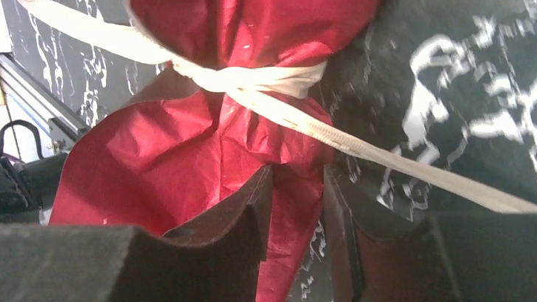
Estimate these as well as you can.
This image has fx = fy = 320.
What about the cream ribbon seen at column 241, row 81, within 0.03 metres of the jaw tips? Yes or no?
No
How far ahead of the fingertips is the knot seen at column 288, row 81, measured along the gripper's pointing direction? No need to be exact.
Approximately 0.02 metres
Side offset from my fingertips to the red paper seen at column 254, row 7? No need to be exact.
Left by 0.01 metres
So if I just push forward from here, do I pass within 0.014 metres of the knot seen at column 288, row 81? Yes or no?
No
